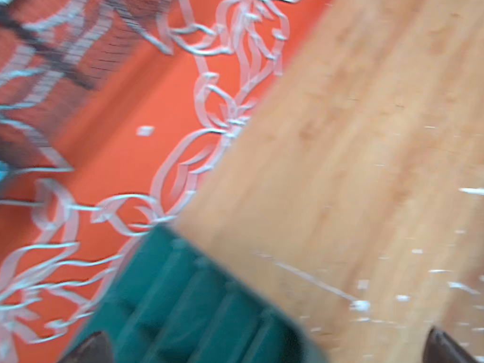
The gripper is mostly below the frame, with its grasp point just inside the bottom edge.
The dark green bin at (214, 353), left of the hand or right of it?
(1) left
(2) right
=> (1) left
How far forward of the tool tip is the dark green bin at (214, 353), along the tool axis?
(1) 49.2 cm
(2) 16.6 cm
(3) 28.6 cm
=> (2) 16.6 cm
